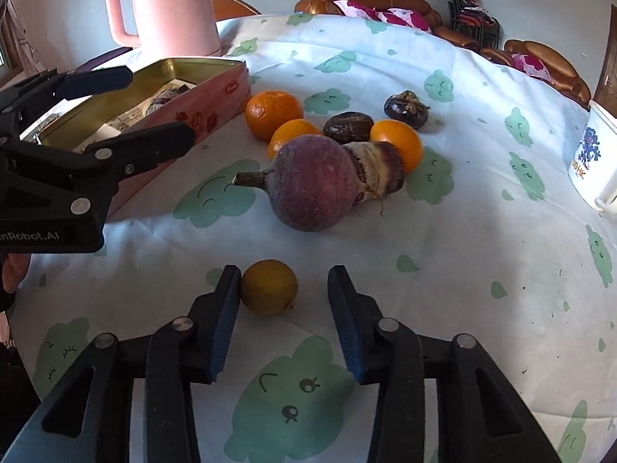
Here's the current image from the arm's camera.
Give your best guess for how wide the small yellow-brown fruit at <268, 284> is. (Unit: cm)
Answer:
2.3
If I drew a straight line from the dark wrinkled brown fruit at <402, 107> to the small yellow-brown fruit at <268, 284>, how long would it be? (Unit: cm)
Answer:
19.8
